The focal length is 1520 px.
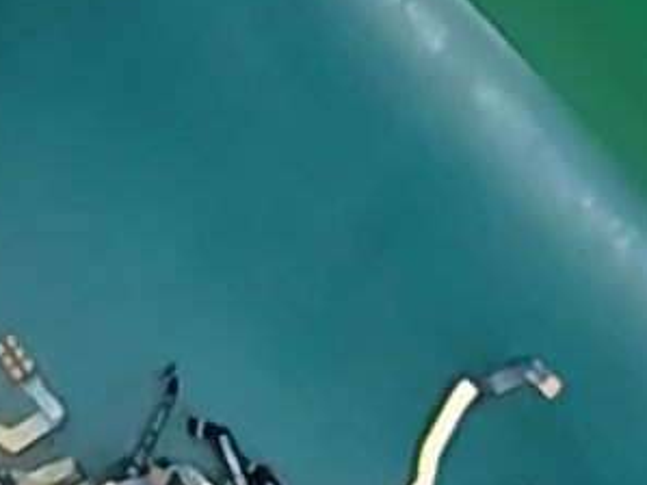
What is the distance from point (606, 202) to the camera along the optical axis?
280 millimetres

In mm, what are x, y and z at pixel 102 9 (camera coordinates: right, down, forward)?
(-41, -44, 282)

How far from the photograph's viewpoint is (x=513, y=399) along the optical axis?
0.269m

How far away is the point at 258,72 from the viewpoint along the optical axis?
0.280 m

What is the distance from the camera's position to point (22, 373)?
255 mm

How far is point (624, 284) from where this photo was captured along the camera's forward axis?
276 millimetres

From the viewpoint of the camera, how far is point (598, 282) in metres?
0.275

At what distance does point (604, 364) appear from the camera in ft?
0.895

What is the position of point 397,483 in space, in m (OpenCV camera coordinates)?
(0.012, 0.041, 0.262)

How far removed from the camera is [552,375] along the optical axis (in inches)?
10.67

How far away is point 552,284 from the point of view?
27.3 centimetres

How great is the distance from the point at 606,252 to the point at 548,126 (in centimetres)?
2.4

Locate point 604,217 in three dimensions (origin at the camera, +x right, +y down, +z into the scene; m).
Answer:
(0.048, -0.004, 0.279)
